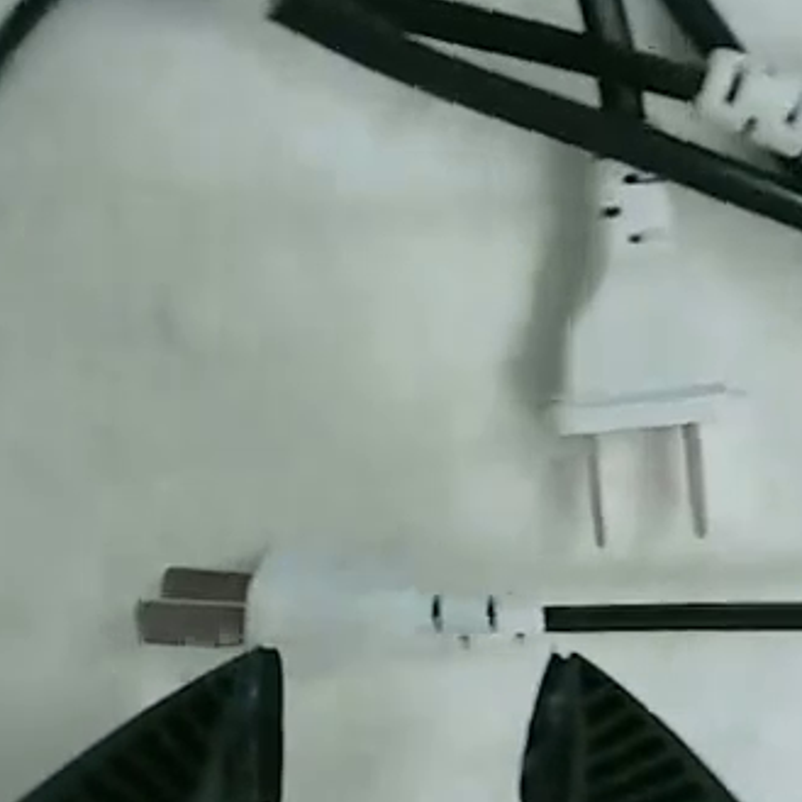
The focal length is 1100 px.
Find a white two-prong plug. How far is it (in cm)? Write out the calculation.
Pixel: (637, 359)
Edge pixels: (568, 346), (705, 370)
Span in pixels = √((705 − 568)² + (370 − 346)²) = 139 px
True span ≈ 1.9 cm
Depth = focal length × true span / span in pixels = 1100 × 1.9 / 139 = 15.0 cm
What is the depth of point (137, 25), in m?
0.16
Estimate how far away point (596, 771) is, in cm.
10.8
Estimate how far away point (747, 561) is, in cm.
14.9
